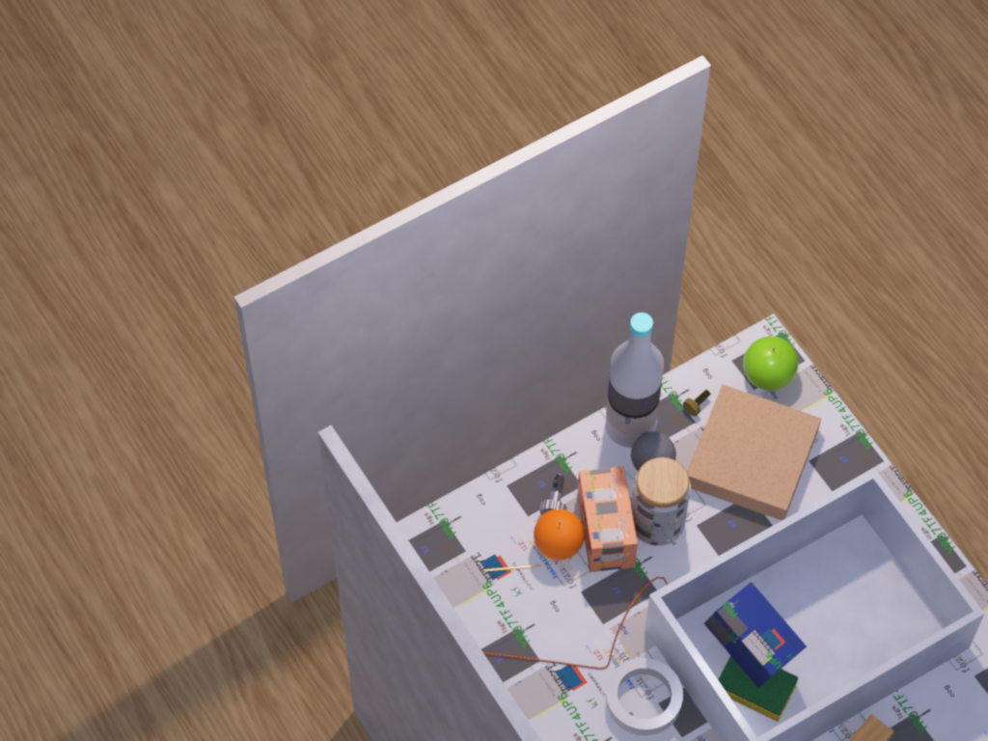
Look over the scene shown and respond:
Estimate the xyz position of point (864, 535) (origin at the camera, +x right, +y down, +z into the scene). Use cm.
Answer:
(53.8, 24.0, 354.4)

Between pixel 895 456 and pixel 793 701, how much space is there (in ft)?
3.284

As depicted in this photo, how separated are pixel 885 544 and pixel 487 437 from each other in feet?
2.689

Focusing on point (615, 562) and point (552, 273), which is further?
point (552, 273)

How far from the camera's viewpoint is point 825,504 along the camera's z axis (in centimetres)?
343.9

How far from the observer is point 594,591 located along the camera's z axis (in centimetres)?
350.3

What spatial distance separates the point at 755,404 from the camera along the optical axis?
361.1cm

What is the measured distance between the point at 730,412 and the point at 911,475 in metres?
0.810

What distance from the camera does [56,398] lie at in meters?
4.376

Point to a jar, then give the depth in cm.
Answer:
(660, 501), 342.3 cm

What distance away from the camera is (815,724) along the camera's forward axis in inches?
131.23

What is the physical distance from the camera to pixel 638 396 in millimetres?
3479

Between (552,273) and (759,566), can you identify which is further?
(552,273)

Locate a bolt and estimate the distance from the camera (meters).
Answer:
[695, 403], 3.623 meters

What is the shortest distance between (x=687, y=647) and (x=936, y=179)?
5.200 feet

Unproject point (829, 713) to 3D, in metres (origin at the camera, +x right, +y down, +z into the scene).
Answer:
(0.457, 0.467, 3.328)

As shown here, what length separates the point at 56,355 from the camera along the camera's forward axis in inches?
174.03

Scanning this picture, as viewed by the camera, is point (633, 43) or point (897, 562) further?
point (633, 43)

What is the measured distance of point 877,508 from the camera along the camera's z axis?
3498 mm
